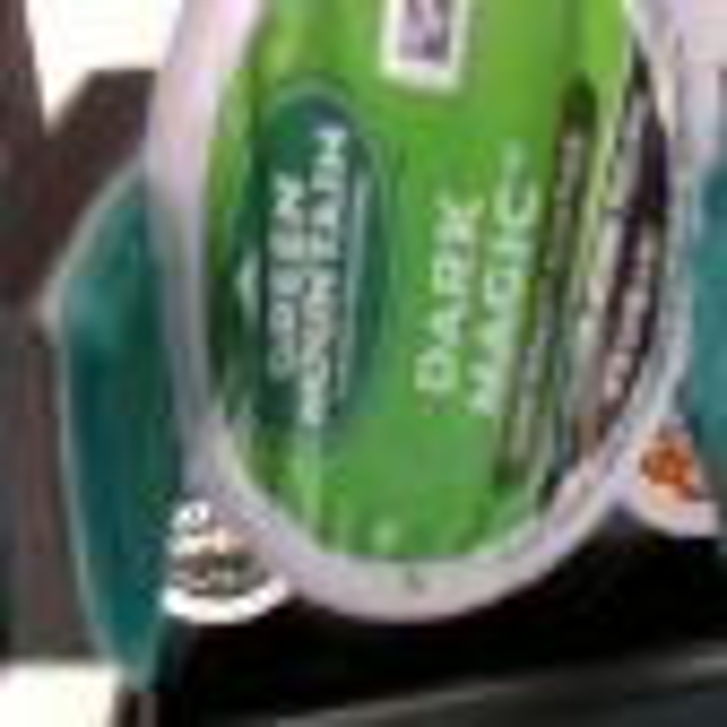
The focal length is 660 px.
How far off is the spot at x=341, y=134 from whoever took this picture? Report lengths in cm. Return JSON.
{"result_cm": 7.8}

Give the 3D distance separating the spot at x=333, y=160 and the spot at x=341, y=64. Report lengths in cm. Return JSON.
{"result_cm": 1.2}

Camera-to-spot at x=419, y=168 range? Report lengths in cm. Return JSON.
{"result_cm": 8.1}

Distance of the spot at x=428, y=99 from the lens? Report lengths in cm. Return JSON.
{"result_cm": 7.7}

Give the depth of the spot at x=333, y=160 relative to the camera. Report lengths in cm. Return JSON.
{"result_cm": 7.9}

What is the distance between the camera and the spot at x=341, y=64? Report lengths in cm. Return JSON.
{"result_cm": 7.4}

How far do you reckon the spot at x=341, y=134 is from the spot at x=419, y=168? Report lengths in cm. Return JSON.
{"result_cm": 1.1}

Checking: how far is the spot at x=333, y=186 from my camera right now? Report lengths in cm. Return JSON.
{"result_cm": 8.1}

